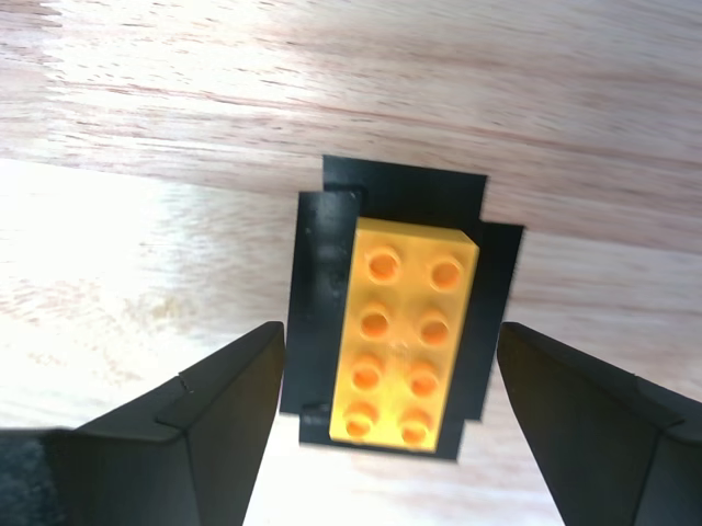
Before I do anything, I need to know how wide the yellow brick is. 1.3 inches or so.
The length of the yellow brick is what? 2.6 inches end to end.
